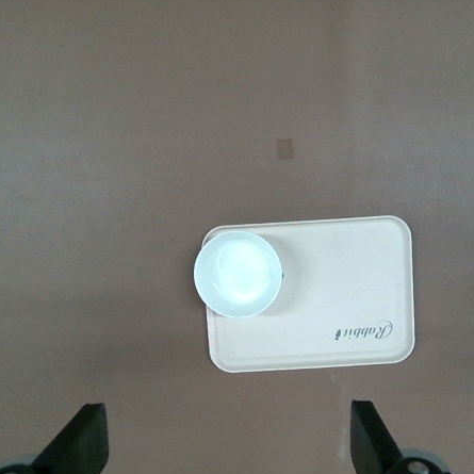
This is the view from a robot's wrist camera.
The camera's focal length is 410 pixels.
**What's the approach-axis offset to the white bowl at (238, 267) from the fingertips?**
Looking down the gripper's axis, the fingertips are behind the white bowl at (238, 267) by 43.1 cm.

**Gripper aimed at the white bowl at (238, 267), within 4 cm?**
yes

